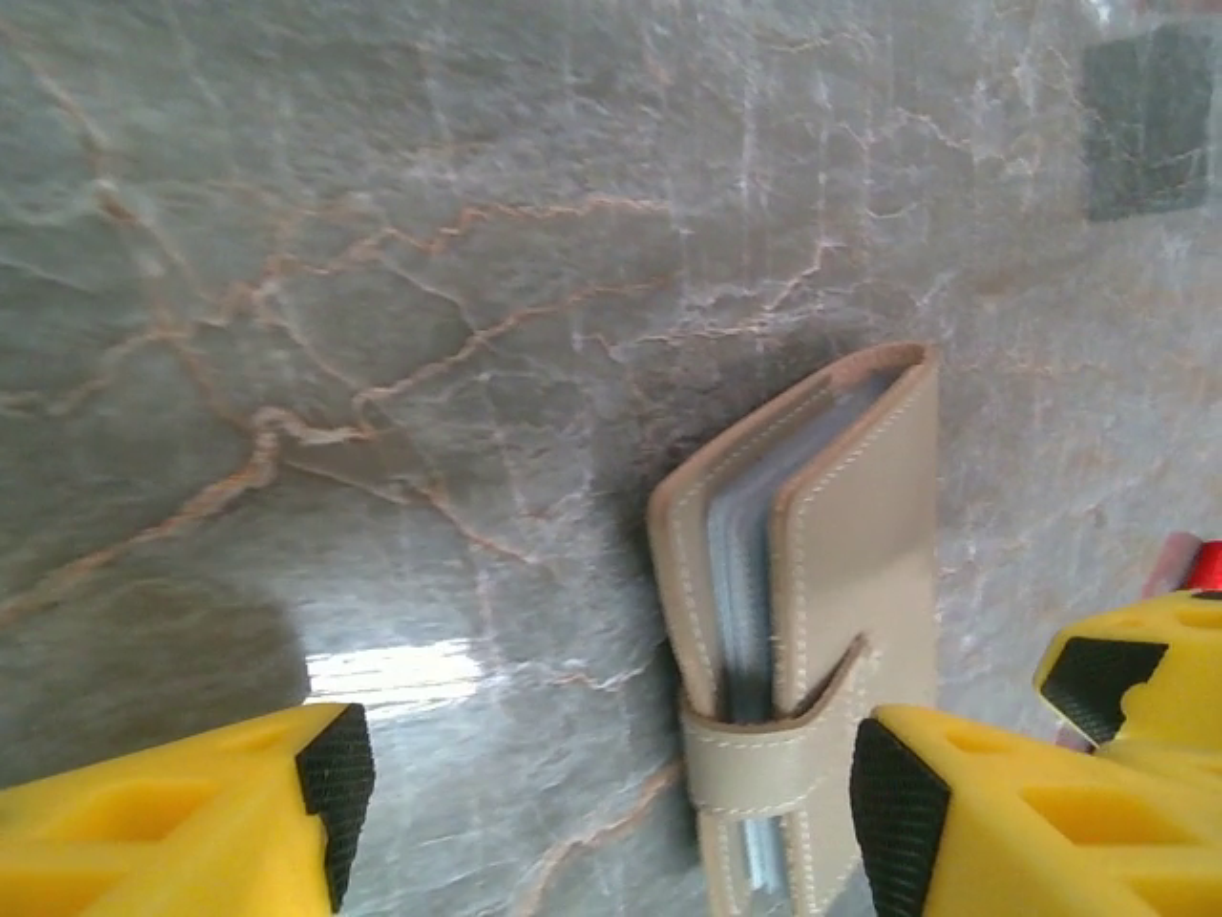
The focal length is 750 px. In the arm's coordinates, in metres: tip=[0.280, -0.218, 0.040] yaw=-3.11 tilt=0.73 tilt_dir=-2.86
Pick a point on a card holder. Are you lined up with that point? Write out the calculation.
Card holder: pixel (795, 530)
Spot straight below the gripper: (485, 645)
Error right in the picture ≈ 0.040 m
Error up in the picture ≈ 0.017 m
Picture right, in the arm's axes = (cos(yaw), sin(yaw)) = (cos(-3.11), sin(-3.11)) = (-1.000, -0.032)
Picture up, in the arm's axes = (-sin(yaw), cos(yaw)) = (0.032, -1.000)
Move = error right × picture right + error up × picture up = 0.040 × (-1.000, -0.032) + 0.017 × (0.032, -1.000) = (-0.039, -0.018) m
New position = tip + move = (0.280, -0.218) + (-0.039, -0.018) = (0.241, -0.236) m
Distance to move = √((-0.039)² + (-0.018)²) = 0.043 m
Lined up (within 0.02 m)? 0.043 ≥ 0.02, so no
